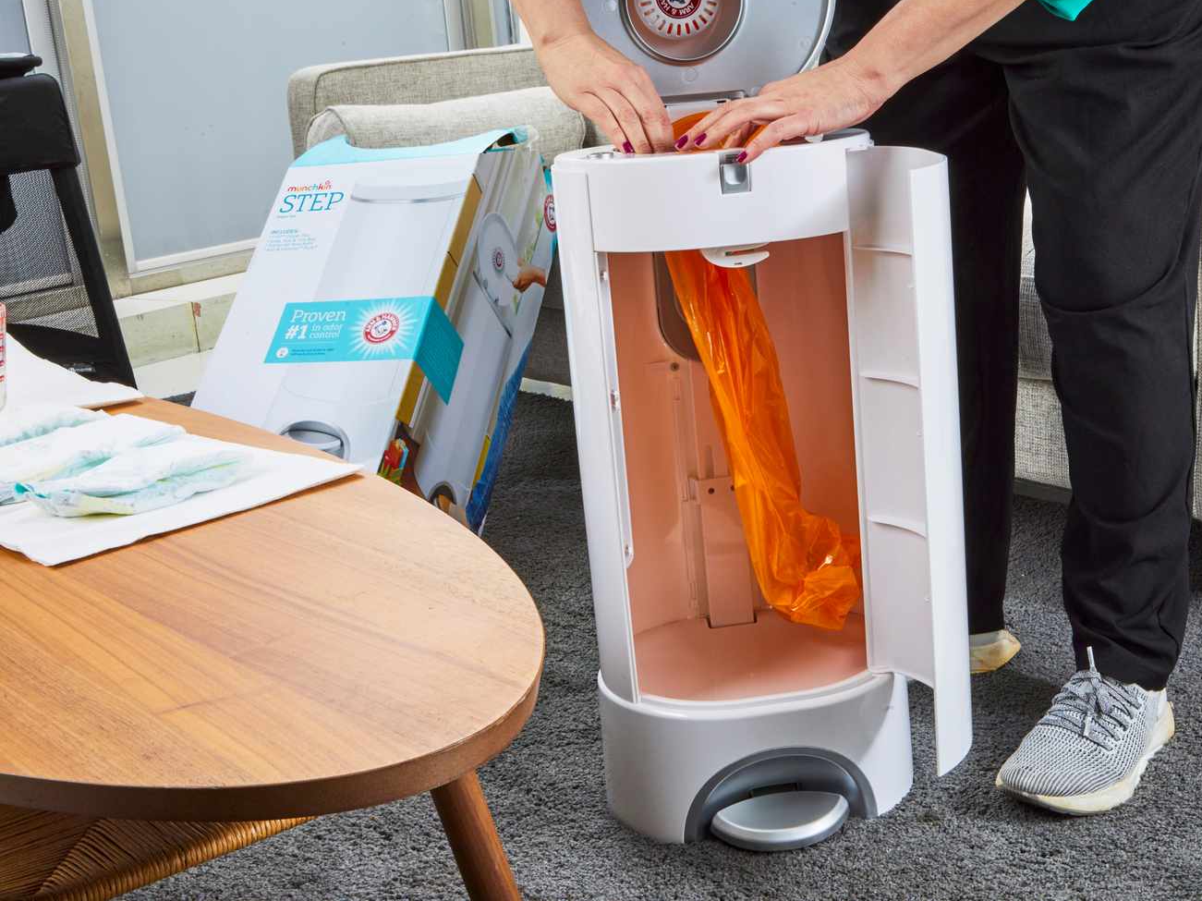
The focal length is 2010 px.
* **lens-to-cardboard product box distance (meters):** 2.3
* **estimated depth of the spot at [894, 503] (meters):** 1.7
* **nearest pick (the couch cushion seen at [455, 120], the pail door panel):** pail door panel
* **viewer distance to the gray sneaker seen at [1089, 745] (meters):** 1.8
* **camera range to the orange plastic bag seen at [765, 449] (meters):** 1.8
